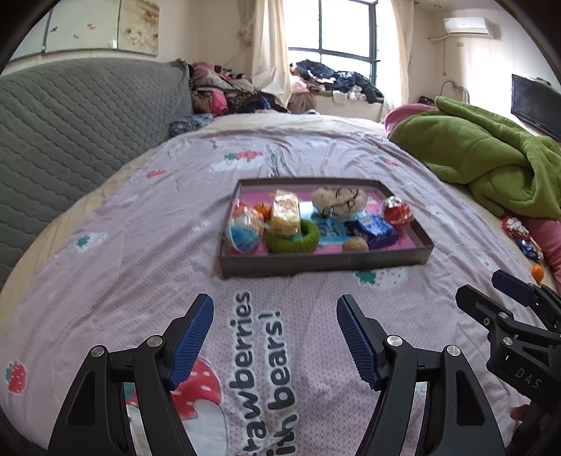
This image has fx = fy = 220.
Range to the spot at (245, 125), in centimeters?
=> 108.6 centimeters
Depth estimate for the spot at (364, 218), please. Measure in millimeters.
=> 309 millimeters
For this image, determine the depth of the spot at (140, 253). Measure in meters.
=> 0.279 meters
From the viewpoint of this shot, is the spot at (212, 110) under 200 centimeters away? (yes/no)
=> Yes
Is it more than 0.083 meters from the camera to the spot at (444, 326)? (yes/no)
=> Yes
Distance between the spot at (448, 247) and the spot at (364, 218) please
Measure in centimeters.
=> 16.8 centimeters
